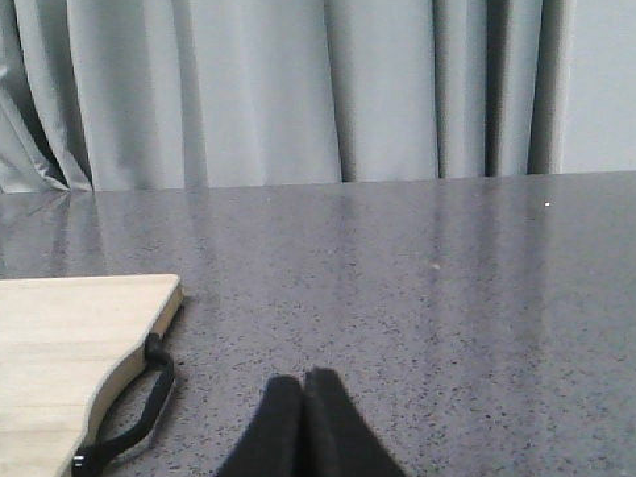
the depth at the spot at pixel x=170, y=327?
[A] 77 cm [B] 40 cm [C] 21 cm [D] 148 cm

B

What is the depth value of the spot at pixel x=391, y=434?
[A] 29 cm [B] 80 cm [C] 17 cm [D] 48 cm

A

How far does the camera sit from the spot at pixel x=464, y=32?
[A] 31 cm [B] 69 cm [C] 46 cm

B

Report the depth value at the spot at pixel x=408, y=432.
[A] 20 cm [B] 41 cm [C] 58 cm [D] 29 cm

D

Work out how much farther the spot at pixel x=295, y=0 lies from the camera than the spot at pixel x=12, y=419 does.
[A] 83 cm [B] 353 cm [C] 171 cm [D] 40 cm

D

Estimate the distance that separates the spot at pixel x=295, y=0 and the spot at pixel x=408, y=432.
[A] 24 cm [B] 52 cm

B

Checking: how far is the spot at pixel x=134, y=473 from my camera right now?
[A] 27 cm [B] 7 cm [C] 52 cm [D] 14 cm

A

